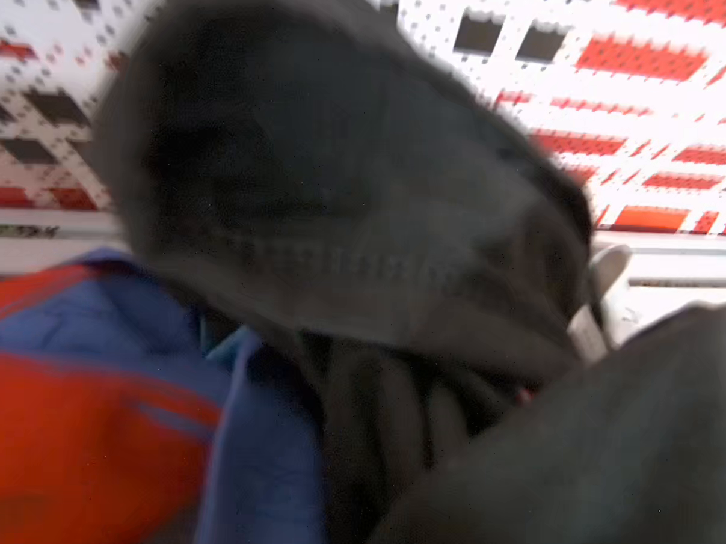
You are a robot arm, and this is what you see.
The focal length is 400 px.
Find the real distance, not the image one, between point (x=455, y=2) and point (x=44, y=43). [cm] 16.4 cm.
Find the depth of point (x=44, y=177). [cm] 27.6 cm.
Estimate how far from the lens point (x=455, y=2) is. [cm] 15.3 cm.
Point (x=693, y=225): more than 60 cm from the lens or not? No.
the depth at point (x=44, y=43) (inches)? 7.4 in.
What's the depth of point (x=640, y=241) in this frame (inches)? 11.9 in.
